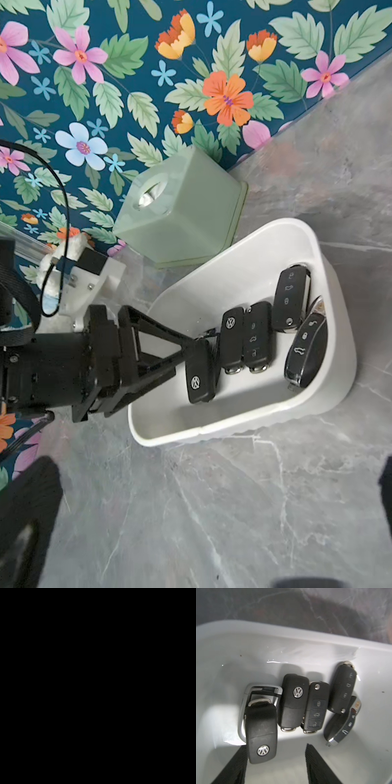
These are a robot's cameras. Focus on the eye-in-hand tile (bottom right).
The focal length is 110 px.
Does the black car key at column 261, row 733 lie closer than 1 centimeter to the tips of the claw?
no

